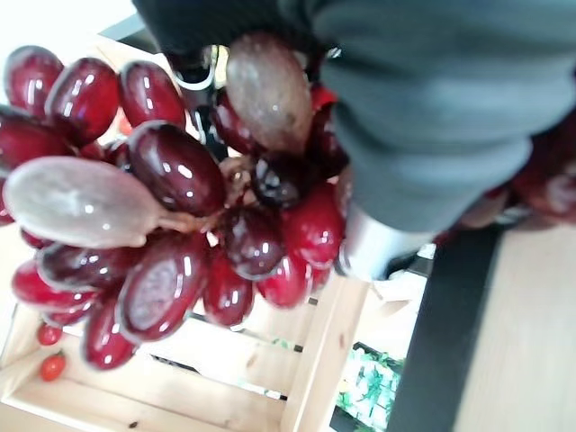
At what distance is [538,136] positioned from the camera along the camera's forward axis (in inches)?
2.72

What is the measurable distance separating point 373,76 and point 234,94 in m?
0.044

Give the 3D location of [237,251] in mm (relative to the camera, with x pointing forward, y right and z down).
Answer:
(79, -16, 5)

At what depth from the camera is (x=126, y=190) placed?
6.5 centimetres

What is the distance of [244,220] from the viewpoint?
3.15 inches

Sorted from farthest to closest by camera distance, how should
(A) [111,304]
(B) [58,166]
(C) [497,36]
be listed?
(A) [111,304]
(B) [58,166]
(C) [497,36]

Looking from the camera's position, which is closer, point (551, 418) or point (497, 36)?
point (497, 36)

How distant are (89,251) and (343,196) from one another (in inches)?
2.70

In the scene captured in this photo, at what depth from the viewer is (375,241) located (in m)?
0.067

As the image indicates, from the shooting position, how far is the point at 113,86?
3.35 inches

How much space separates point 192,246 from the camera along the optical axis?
81 millimetres

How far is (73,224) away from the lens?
0.195 ft

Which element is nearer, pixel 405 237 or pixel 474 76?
pixel 474 76

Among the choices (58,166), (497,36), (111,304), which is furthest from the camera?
(111,304)

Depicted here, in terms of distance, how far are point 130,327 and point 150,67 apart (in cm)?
7.8

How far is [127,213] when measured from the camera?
0.065 meters

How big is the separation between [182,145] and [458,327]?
0.315ft

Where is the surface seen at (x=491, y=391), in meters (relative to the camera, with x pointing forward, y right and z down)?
(0.079, 0.055, 0.045)

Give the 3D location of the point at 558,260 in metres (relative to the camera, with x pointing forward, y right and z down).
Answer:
(0.076, 0.071, 0.008)

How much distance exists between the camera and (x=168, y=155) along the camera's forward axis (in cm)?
7.1

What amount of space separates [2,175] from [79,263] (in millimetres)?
27
